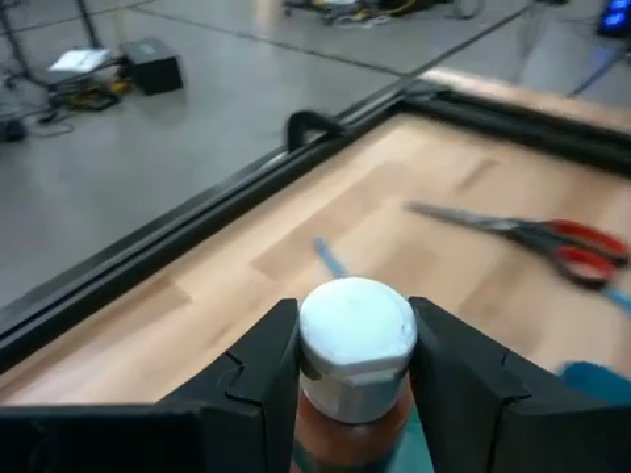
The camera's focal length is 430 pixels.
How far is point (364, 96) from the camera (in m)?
2.750
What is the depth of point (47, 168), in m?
2.156
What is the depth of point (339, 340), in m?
0.092
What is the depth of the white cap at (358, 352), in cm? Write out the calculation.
Physical size ≈ 3.5 cm
Edge pixels: (358, 277), (358, 422)
Size in pixels = 422 - 277 = 145 px
Depth = focal length × physical size / size in pixels = 430 × 3.5 / 145 = 10.4 cm
